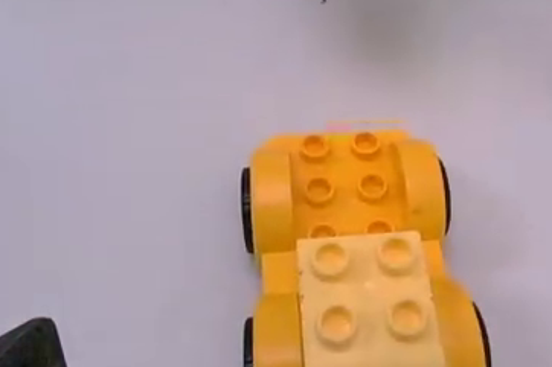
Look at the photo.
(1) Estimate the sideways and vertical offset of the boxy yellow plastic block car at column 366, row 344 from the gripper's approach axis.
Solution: 0.2 centimeters right, 2.9 centimeters down.
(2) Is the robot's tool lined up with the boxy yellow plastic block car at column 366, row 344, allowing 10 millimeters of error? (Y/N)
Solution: N.
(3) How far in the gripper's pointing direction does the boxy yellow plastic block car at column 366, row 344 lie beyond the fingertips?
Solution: About 2.9 centimeters.
